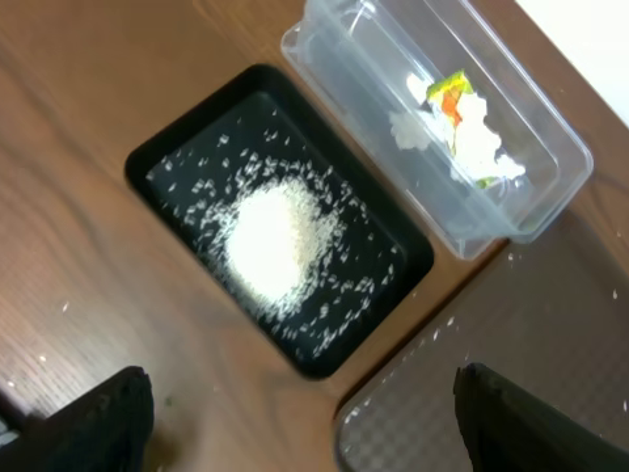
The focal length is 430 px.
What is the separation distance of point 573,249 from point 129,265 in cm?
51.0

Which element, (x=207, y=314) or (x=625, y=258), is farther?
(x=625, y=258)

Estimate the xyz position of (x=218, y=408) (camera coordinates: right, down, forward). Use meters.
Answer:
(-0.090, 0.160, 0.392)

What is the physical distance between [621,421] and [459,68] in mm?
452

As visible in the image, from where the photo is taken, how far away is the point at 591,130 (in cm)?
57.8

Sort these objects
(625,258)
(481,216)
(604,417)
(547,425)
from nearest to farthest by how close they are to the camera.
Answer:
1. (547,425)
2. (481,216)
3. (604,417)
4. (625,258)

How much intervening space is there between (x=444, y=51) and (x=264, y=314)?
14.28 inches

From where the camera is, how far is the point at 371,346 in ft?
1.452

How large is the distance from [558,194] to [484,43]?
173 mm

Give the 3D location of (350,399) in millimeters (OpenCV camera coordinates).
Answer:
(35, 163, 427)

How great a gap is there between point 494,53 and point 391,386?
14.11 inches

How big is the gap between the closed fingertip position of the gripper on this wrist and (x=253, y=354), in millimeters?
328

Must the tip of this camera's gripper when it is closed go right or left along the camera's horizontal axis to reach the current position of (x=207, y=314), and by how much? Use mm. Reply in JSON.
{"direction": "left", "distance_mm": 98}

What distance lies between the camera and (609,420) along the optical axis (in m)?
0.503

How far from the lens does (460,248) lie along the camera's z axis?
48.7 centimetres

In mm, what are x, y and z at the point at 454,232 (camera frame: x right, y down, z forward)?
(156, -4, 483)

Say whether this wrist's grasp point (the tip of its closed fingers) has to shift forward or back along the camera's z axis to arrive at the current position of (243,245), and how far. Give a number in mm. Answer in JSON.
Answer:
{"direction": "forward", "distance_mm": 325}

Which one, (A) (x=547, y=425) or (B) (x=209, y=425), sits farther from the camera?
(B) (x=209, y=425)

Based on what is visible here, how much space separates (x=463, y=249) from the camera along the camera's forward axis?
1.596 feet

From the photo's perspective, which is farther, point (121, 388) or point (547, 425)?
point (121, 388)

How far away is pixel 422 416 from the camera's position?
444 mm

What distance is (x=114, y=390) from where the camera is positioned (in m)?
0.085

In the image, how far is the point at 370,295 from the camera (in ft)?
1.470

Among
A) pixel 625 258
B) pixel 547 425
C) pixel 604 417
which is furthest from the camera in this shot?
pixel 625 258

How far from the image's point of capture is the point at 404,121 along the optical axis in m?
0.412

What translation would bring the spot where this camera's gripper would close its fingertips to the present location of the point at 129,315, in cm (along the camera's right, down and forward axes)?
(-16.6, 3.9, 28.9)

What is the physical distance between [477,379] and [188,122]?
15.41 inches
